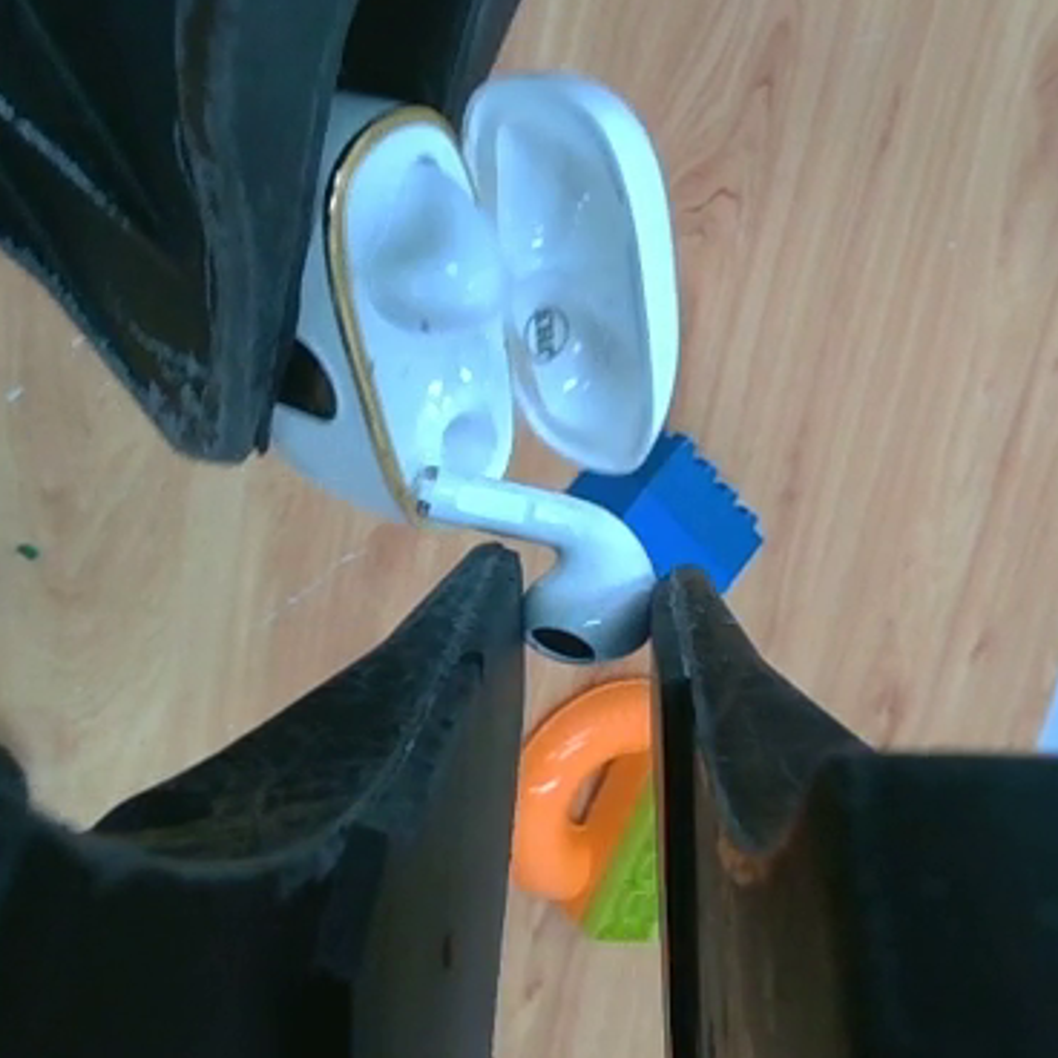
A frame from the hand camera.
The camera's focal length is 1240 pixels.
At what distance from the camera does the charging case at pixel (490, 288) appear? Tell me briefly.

The charging case at pixel (490, 288) sits 12.9 cm from the camera.

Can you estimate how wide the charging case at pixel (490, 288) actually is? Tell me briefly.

Width-wise, the charging case at pixel (490, 288) comes in at 4.2 cm.

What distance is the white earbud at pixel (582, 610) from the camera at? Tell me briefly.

Along the camera's viewing axis, the white earbud at pixel (582, 610) is 13.8 cm out.

